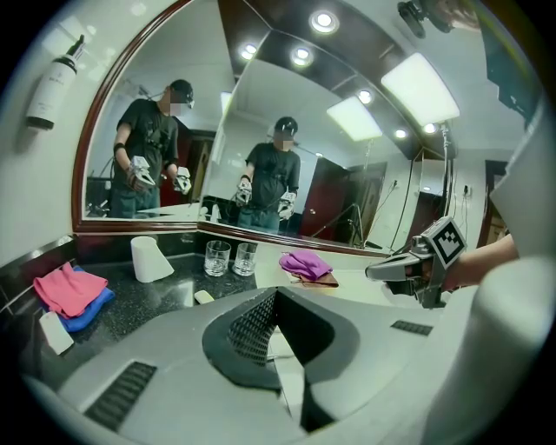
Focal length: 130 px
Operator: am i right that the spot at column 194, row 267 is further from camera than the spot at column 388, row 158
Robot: no
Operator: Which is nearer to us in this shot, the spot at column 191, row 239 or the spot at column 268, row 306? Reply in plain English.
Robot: Going with the spot at column 268, row 306.
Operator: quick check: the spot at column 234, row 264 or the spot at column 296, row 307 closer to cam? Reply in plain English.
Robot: Looks like the spot at column 296, row 307.
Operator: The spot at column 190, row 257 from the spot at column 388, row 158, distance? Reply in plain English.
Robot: Around 2.224m.
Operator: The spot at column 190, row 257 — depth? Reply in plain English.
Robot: Close to 0.416m.
